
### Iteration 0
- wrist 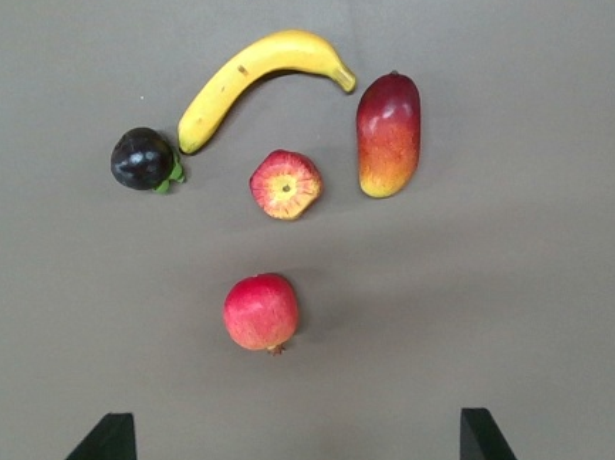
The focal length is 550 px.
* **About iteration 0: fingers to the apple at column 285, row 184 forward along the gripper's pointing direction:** 370 millimetres

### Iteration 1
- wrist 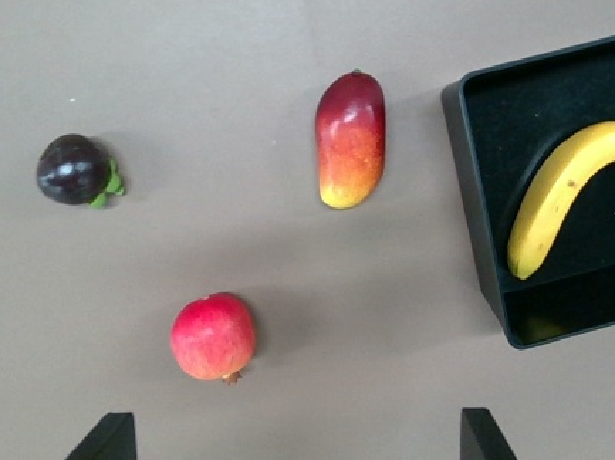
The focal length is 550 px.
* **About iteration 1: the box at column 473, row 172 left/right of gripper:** right
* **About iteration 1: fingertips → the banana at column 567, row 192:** 413 millimetres
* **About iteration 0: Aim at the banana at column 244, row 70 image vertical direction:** up
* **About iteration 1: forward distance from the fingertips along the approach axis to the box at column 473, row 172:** 303 millimetres
